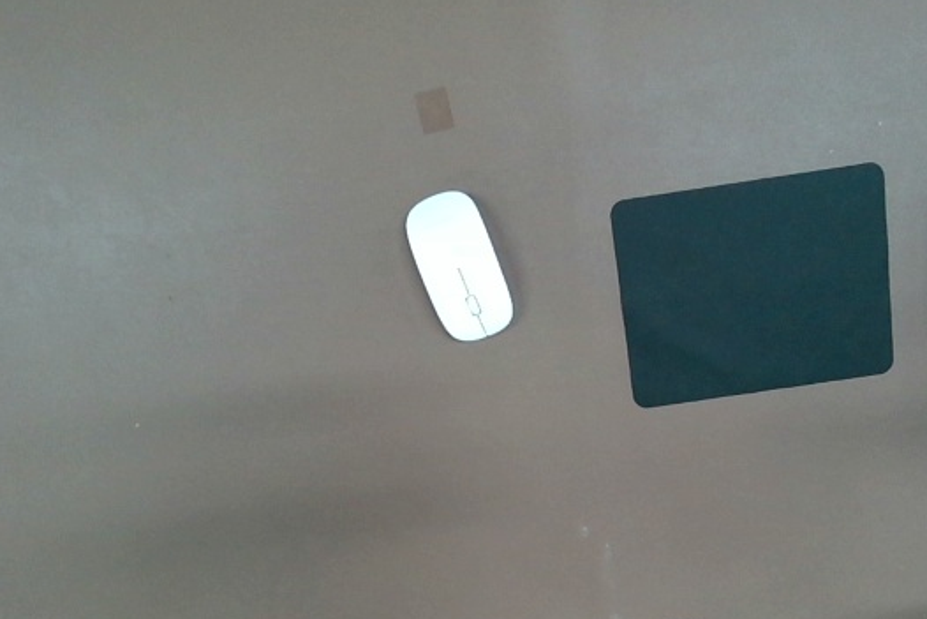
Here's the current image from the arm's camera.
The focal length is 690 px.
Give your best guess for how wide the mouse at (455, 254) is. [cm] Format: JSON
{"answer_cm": 5.7}
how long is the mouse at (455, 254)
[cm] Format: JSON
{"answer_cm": 11.2}
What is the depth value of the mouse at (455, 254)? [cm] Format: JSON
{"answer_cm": 51.3}
